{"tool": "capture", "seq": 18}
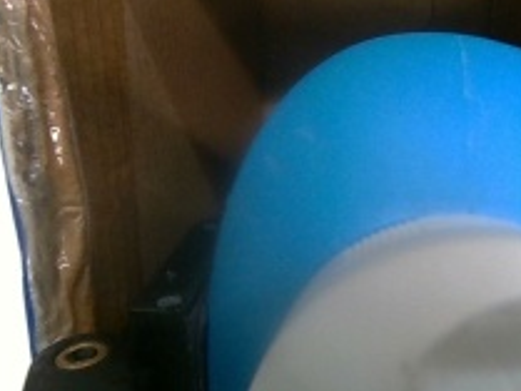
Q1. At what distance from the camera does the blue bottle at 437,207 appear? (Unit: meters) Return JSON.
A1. {"estimate_m": 0.075}

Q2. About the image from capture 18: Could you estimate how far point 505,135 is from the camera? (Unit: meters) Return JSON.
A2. {"estimate_m": 0.077}

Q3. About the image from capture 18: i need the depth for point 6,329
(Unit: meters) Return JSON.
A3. {"estimate_m": 0.270}

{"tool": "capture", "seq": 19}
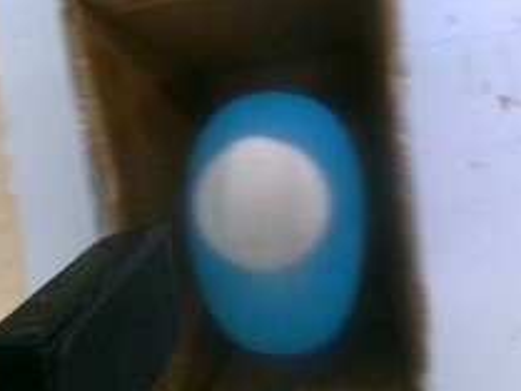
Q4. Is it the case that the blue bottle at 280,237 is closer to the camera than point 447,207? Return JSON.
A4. {"estimate": true}

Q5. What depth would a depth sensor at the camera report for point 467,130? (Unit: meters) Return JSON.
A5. {"estimate_m": 0.312}

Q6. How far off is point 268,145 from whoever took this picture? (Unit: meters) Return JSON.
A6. {"estimate_m": 0.142}

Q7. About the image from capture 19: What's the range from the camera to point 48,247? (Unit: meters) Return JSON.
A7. {"estimate_m": 0.361}

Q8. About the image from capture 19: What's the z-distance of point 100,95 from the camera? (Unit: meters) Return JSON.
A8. {"estimate_m": 0.181}

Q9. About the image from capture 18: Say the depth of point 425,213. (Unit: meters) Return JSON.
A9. {"estimate_m": 0.075}

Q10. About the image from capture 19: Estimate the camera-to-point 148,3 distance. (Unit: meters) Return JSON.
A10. {"estimate_m": 0.185}

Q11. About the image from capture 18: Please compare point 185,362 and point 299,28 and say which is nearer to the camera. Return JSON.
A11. {"estimate": "point 185,362"}

